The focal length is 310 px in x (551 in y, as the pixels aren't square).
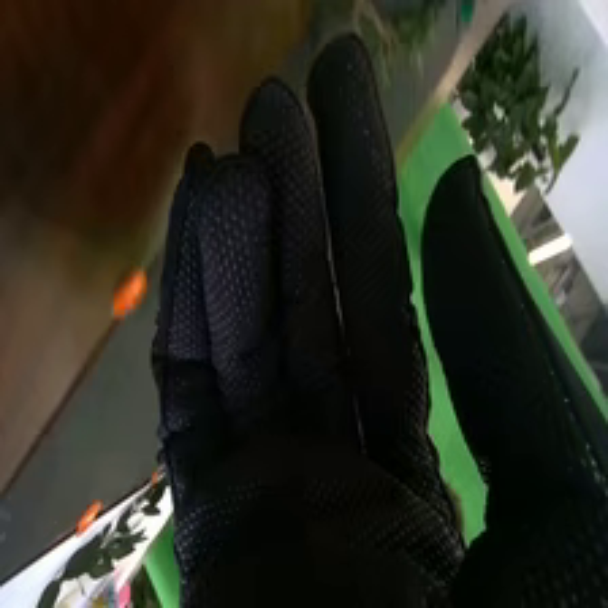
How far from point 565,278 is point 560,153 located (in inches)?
31.99

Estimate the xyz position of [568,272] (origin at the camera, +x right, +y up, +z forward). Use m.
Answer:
(2.656, 0.166, 3.085)

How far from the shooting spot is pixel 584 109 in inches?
99.98

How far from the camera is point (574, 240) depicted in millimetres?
3002

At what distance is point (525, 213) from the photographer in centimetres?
312.5

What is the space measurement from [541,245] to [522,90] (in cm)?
103.2

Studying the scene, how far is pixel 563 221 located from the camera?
9.851 feet

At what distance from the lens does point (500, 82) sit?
2.675m

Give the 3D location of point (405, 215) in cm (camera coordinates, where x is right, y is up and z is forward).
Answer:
(44.2, 21.7, 137.3)

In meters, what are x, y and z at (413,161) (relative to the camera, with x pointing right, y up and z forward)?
(0.493, 0.365, 1.411)

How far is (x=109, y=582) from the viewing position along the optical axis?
1.150ft

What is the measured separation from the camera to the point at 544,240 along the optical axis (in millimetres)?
3128

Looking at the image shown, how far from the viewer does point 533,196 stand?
301.5 centimetres

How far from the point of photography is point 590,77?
242.3 centimetres

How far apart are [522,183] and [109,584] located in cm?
360.0
